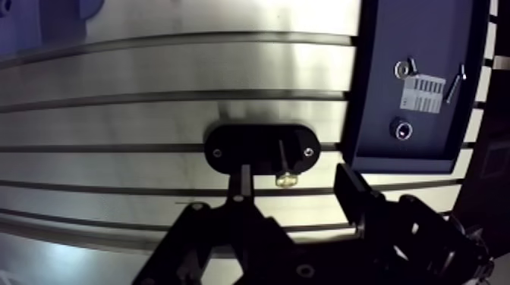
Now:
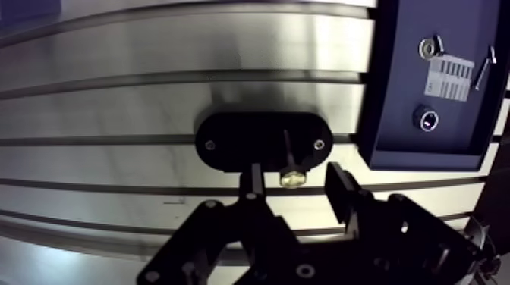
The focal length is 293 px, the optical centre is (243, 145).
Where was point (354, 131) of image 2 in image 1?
[338, 140]
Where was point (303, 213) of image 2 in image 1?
[296, 211]
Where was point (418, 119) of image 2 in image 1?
[394, 129]
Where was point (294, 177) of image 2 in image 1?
[287, 179]
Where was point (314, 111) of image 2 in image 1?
[304, 123]
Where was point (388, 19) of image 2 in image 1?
[366, 45]
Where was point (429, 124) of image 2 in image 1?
[404, 134]
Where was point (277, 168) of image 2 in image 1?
[274, 172]
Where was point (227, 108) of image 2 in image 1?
[231, 121]
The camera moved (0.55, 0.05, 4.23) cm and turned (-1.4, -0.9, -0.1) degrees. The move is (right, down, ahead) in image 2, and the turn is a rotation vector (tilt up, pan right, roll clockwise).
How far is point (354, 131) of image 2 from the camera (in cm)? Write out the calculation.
In image 1: (338, 140)
Lens distortion: too large to triangulate
Depth ≈ 22.0 cm
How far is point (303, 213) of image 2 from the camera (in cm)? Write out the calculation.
In image 1: (296, 211)
Lens distortion: small
Without the rotation = (296, 211) rotated by (1.4, 0.9, 0.1) degrees = (300, 204)
Parallax in y = 204 − 213 = -9 px, too small to triangulate
Depth ≈ 25.8 cm
